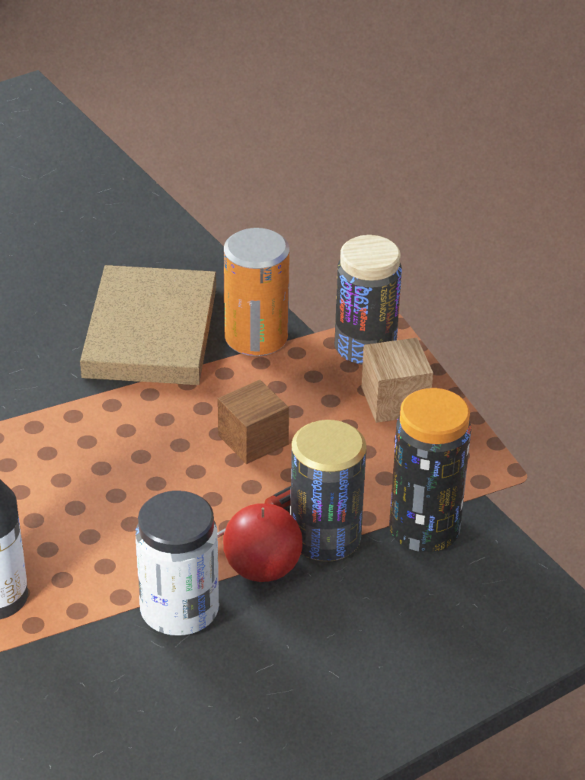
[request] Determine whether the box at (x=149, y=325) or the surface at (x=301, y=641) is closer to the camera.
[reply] The surface at (x=301, y=641).
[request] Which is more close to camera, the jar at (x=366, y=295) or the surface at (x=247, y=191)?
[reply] The jar at (x=366, y=295).
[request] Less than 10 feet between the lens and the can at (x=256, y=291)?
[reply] Yes.
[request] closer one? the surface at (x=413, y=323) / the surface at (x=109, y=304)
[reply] The surface at (x=109, y=304).
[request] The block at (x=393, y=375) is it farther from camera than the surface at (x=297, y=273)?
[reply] No.
